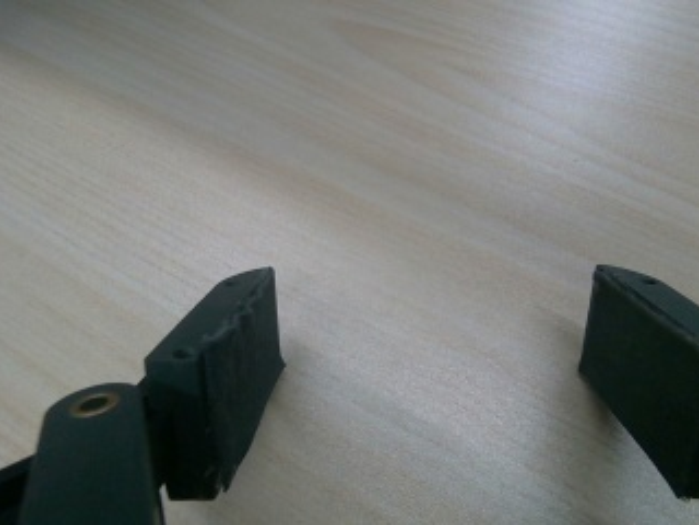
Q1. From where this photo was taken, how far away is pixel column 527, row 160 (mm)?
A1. 134 millimeters

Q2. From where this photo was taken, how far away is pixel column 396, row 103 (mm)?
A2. 149 millimeters

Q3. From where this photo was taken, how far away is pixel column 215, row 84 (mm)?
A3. 160 millimeters

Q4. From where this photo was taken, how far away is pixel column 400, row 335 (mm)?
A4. 111 millimeters

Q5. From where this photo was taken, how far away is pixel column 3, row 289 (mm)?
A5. 127 millimeters

